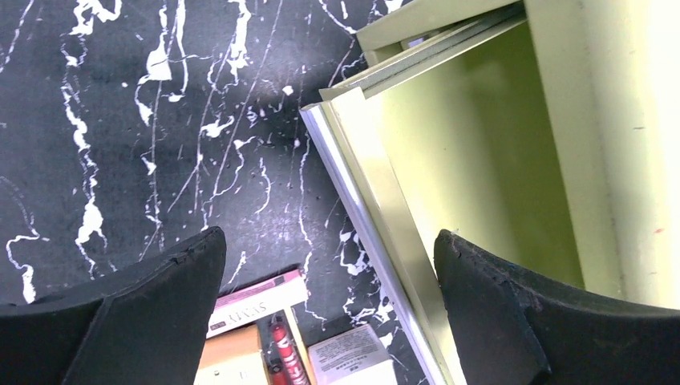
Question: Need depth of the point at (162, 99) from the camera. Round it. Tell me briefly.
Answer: The z-distance from the camera to the point at (162, 99) is 22cm.

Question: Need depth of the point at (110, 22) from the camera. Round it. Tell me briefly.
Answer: The z-distance from the camera to the point at (110, 22) is 20cm.

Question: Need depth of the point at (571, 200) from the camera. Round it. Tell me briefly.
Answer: The z-distance from the camera to the point at (571, 200) is 12cm.

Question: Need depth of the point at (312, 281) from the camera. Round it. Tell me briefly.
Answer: The z-distance from the camera to the point at (312, 281) is 28cm.

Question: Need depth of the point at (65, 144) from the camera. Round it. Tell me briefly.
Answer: The z-distance from the camera to the point at (65, 144) is 21cm.

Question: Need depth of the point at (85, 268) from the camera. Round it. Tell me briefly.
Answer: The z-distance from the camera to the point at (85, 268) is 23cm.

